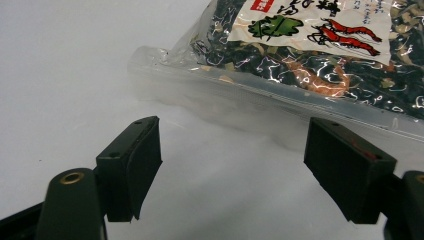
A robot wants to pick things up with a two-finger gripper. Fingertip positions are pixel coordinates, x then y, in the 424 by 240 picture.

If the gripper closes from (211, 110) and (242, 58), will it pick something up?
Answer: Yes

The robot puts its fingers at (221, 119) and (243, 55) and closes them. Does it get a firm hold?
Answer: Yes

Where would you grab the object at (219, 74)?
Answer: [[205, 103], [233, 62]]

